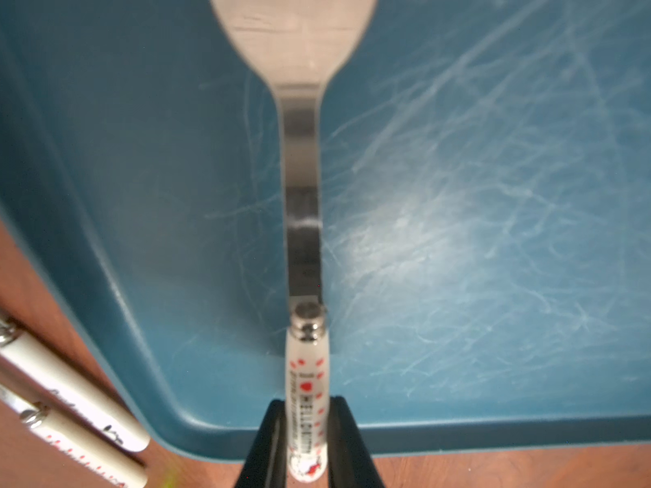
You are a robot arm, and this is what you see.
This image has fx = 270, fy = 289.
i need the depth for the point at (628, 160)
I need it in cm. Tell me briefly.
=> The point at (628, 160) is at a depth of 7.3 centimeters.
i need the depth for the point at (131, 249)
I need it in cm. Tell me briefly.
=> The point at (131, 249) is at a depth of 7.6 centimeters.
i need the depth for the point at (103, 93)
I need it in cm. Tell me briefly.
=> The point at (103, 93) is at a depth of 5.5 centimeters.
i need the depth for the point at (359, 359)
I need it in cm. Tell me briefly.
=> The point at (359, 359) is at a depth of 11.2 centimeters.
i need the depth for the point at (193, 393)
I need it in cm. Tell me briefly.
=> The point at (193, 393) is at a depth of 12.0 centimeters.
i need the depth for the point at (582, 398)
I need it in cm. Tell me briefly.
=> The point at (582, 398) is at a depth of 14.4 centimeters.
